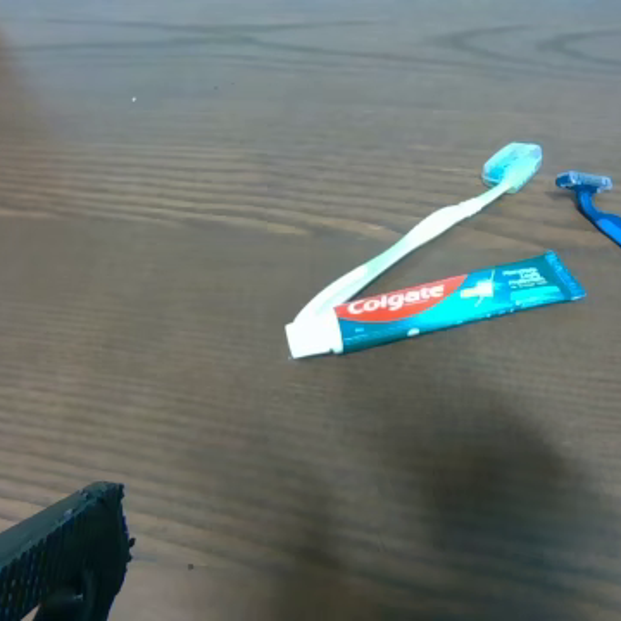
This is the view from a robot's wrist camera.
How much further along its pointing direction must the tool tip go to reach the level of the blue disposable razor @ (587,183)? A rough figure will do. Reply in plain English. Measured along the approach axis, the fingertips are short of the blue disposable razor @ (587,183) by 253mm.
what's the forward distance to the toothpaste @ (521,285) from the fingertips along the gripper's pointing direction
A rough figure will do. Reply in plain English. The toothpaste @ (521,285) lies ahead of the gripper tips, along the gripper axis, by 182mm.
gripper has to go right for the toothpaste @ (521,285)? yes
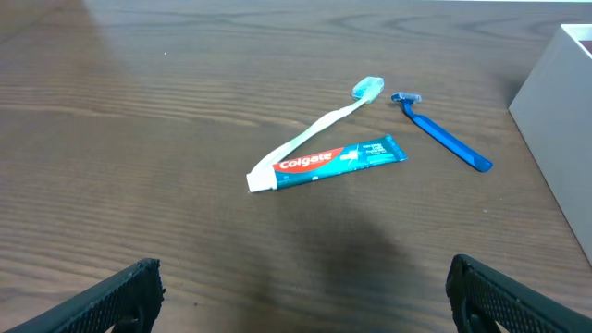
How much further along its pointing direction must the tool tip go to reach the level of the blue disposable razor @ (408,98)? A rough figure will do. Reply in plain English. Measured along the approach axis, the fingertips are short of the blue disposable razor @ (408,98) by 248mm.
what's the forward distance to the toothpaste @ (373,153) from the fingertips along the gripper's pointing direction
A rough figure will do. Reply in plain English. The toothpaste @ (373,153) lies ahead of the gripper tips, along the gripper axis, by 182mm.
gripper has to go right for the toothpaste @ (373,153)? yes
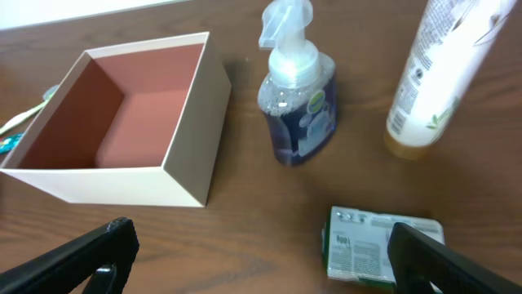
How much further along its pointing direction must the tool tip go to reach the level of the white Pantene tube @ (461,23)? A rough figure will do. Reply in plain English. Measured along the approach axis, the fingertips are short of the white Pantene tube @ (461,23) by 94mm.
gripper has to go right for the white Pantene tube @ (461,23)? yes
